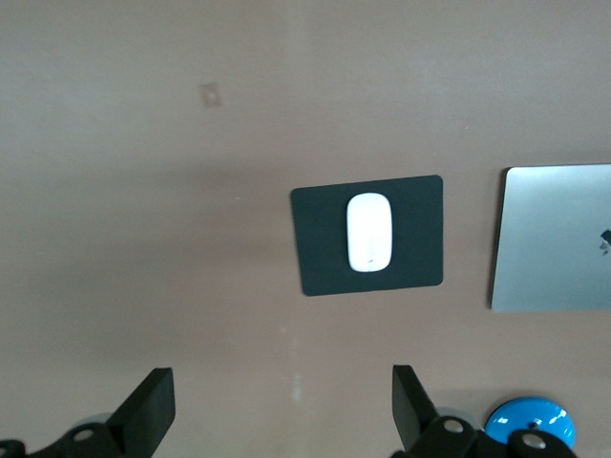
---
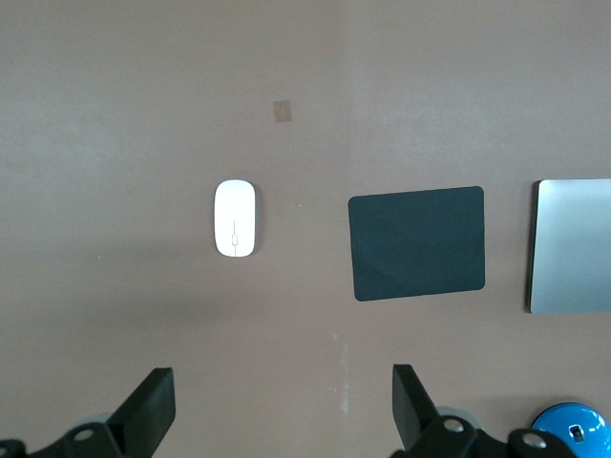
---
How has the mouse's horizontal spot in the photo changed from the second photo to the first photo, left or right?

right

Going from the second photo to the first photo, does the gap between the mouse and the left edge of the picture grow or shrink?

grow

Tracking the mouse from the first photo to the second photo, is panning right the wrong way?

yes

